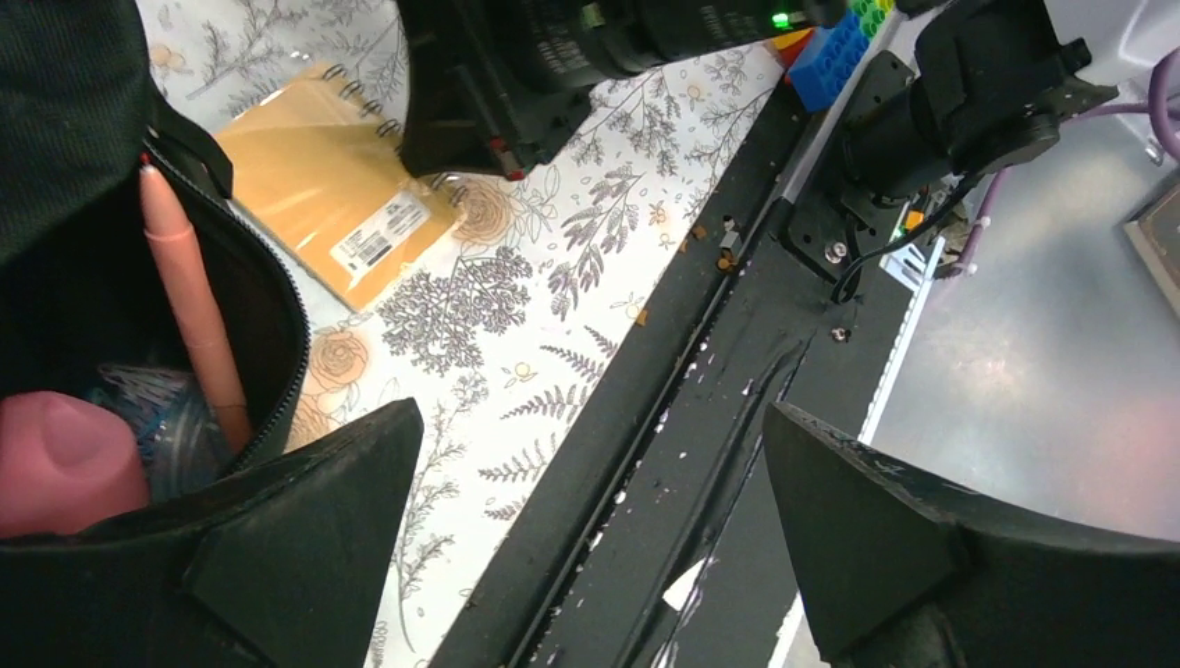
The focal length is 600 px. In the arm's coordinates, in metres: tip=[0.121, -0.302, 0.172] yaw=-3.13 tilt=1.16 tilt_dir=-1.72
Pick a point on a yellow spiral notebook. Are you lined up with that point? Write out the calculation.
Yellow spiral notebook: pixel (354, 216)
Going straight down, the gripper lands at: (475, 458)
Offset right in the picture ≈ -0.068 m
Offset up in the picture ≈ 0.118 m
Picture right, in the arm's axes = (cos(yaw), sin(yaw)) = (cos(-3.13), sin(-3.13)) = (-1.000, -0.012)
Picture up, in the arm's axes = (-sin(yaw), cos(yaw)) = (0.012, -1.000)
Move = offset right × picture right + offset up × picture up = -0.068 × (-1.000, -0.012) + 0.118 × (0.012, -1.000) = (0.069, -0.117) m
Target = tip + move = (0.121, -0.302) + (0.069, -0.117) = (0.190, -0.419) m
Length of the move = √(0.069² + (-0.117)²) = 0.136 m
Lined up (within 0.02 m)? 0.136 ≥ 0.02, so no
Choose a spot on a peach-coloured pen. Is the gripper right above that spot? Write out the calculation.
Peach-coloured pen: pixel (170, 233)
Going straight down, the gripper lands at: (475, 458)
Offset right in the picture ≈ -0.103 m
Offset up in the picture ≈ 0.046 m
Picture right, in the arm's axes = (cos(yaw), sin(yaw)) = (cos(-3.13), sin(-3.13)) = (-1.000, -0.012)
Picture up, in the arm's axes = (-sin(yaw), cos(yaw)) = (0.012, -1.000)
Move = offset right × picture right + offset up × picture up = -0.103 × (-1.000, -0.012) + 0.046 × (0.012, -1.000) = (0.104, -0.045) m
Target = tip + move = (0.121, -0.302) + (0.104, -0.045) = (0.225, -0.347) m
Length of the move = √(0.104² + (-0.045)²) = 0.113 m
Lined up (within 0.02 m)? 0.113 ≥ 0.02, so no
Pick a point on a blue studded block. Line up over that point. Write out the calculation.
Blue studded block: pixel (821, 70)
Going straight down, the gripper lands at: (475, 458)
Offset right in the picture ≈ 0.203 m
Offset up in the picture ≈ 0.250 m
Picture right, in the arm's axes = (cos(yaw), sin(yaw)) = (cos(-3.13), sin(-3.13)) = (-1.000, -0.012)
Picture up, in the arm's axes = (-sin(yaw), cos(yaw)) = (0.012, -1.000)
Move = offset right × picture right + offset up × picture up = 0.203 × (-1.000, -0.012) + 0.250 × (0.012, -1.000) = (-0.200, -0.252) m
Target = tip + move = (0.121, -0.302) + (-0.200, -0.252) = (-0.079, -0.554) m
Length of the move = √((-0.200)² + (-0.252)²) = 0.322 m
Already lined up (within 0.02 m)? 0.322 ≥ 0.02, so no
